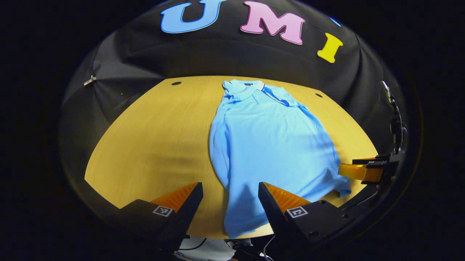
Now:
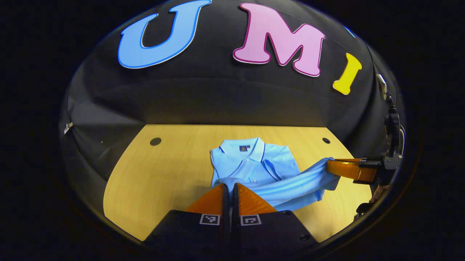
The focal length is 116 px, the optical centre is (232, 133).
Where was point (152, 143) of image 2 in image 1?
[173, 84]
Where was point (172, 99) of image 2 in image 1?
[196, 54]
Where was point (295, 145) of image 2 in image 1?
[290, 90]
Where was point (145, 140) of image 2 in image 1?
[168, 85]
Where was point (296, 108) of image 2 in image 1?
[288, 65]
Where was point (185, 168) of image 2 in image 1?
[204, 92]
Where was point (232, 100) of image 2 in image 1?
[240, 55]
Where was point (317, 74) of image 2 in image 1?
[300, 43]
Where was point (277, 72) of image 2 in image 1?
[270, 39]
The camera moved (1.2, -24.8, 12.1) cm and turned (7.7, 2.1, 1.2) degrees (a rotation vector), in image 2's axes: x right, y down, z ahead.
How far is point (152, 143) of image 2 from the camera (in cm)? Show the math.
Same point in image 1: (173, 84)
Lens distortion: too large to triangulate
Depth ≈ 39.5 cm
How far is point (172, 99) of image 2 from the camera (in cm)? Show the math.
Same point in image 1: (196, 54)
Lens distortion: too large to triangulate
Depth ≈ 36.2 cm
